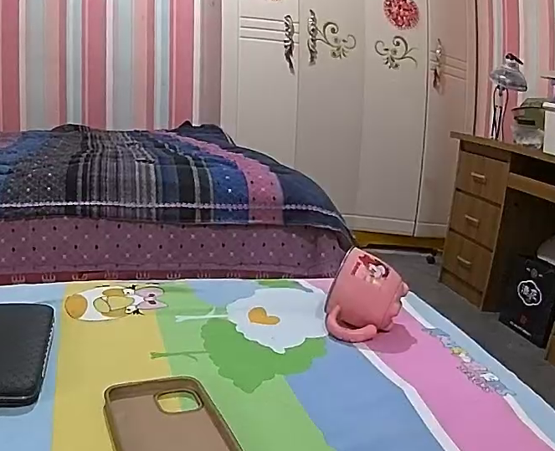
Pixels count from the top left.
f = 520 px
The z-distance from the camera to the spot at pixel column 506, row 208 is 83.2 in.
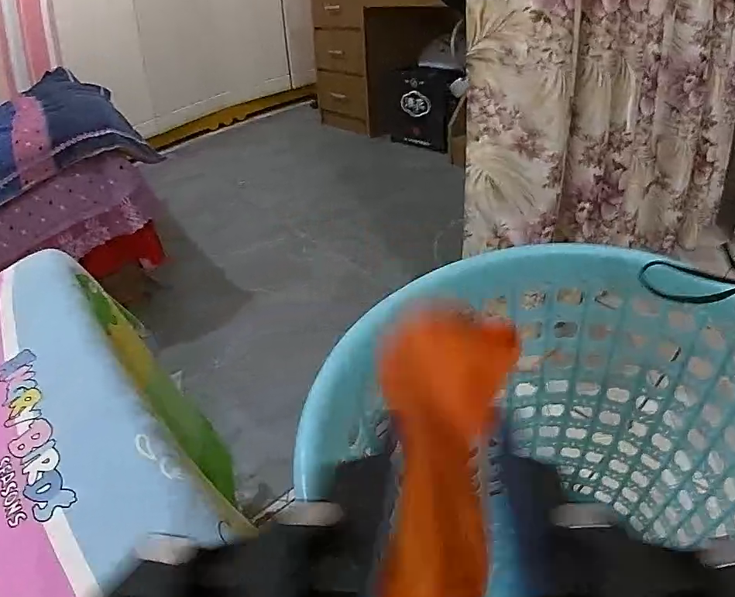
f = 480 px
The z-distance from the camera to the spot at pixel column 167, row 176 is 74.2 in.
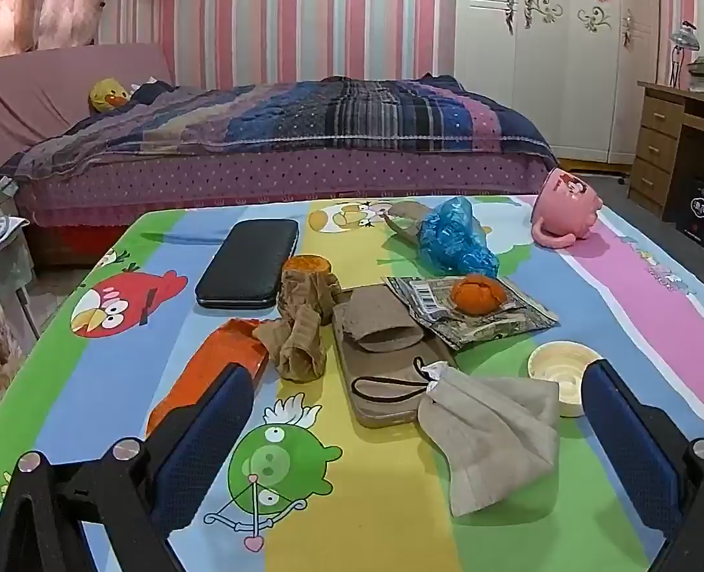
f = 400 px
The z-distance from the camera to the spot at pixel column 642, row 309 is 12.0 in.
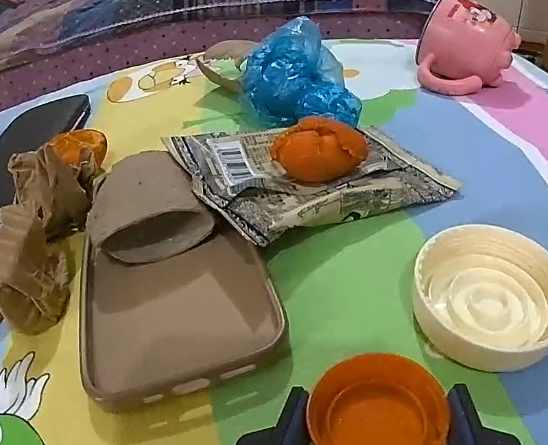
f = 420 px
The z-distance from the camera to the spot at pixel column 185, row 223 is 6.9 in.
